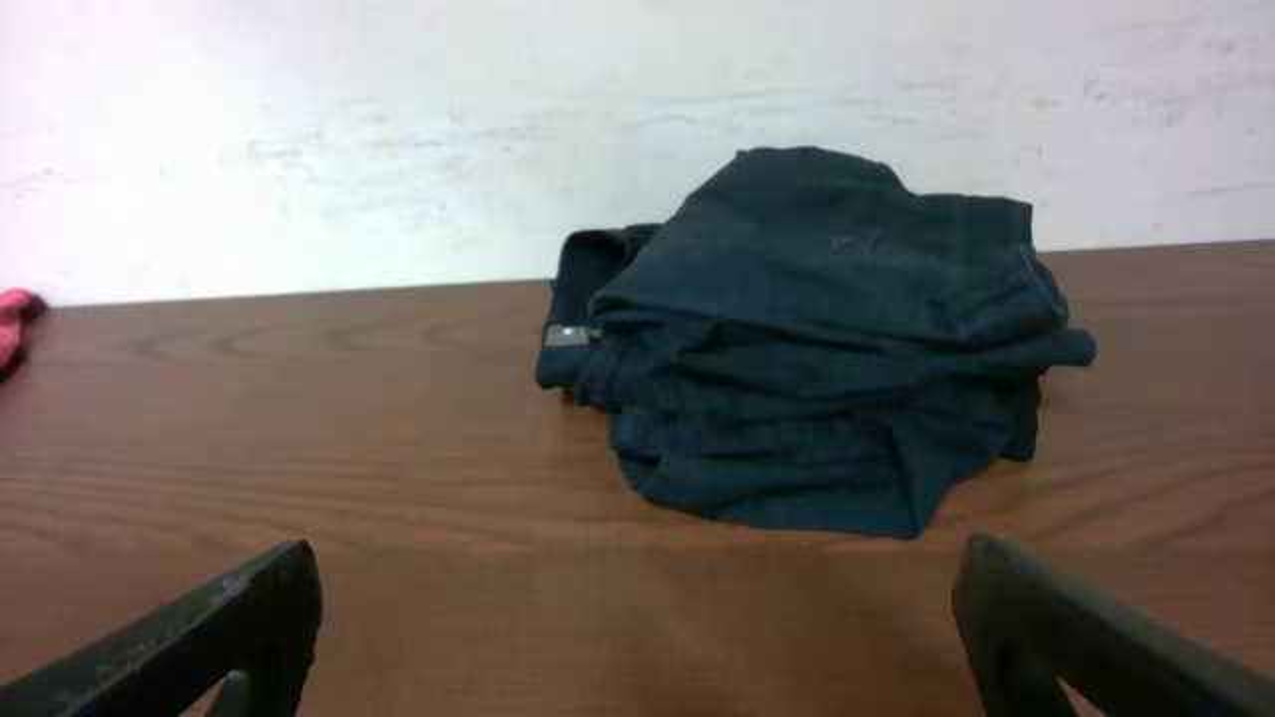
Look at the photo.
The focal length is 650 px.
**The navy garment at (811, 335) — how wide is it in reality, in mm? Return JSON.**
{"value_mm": 312}

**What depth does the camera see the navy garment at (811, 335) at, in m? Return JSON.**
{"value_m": 0.340}

